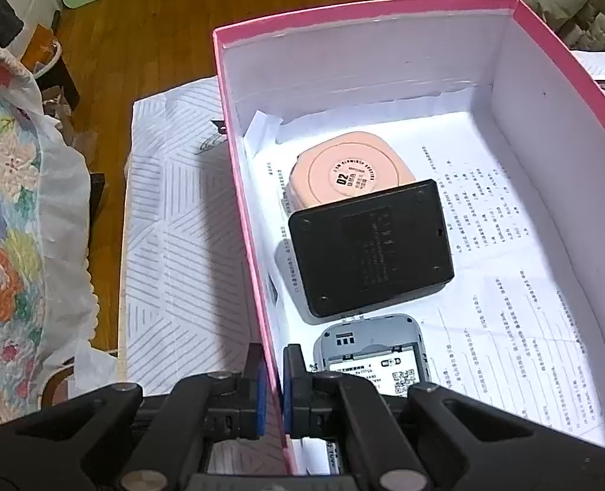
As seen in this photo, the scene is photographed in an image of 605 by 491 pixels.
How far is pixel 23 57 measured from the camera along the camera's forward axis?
3.649 feet

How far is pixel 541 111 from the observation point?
252 millimetres

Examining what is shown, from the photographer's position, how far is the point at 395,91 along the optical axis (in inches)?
11.61

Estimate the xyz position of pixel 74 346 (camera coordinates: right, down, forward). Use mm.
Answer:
(-560, 252, 968)

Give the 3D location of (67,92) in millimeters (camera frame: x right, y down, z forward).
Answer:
(-829, -553, 1349)

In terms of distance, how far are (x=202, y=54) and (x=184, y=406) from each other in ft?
5.319

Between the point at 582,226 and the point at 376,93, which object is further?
the point at 376,93

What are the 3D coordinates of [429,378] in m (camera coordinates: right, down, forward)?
(0.069, 0.071, 0.225)

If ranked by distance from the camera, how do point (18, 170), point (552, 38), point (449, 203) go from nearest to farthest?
point (552, 38), point (449, 203), point (18, 170)

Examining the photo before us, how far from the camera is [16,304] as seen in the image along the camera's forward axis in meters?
0.748

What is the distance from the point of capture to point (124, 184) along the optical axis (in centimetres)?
123.5

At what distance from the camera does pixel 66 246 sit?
0.981 m

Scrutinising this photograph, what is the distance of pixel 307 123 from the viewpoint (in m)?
0.305

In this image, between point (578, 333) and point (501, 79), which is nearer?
point (578, 333)

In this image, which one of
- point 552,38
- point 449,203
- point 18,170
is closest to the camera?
point 552,38

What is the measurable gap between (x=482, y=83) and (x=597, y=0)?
71.1 cm

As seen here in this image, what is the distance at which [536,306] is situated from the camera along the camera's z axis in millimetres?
248

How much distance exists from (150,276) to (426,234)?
172 mm

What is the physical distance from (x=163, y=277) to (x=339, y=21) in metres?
0.192

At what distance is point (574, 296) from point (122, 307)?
293 mm

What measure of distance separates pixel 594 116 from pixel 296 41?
180 mm

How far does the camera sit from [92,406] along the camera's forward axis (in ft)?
0.259

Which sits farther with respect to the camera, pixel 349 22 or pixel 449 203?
pixel 449 203
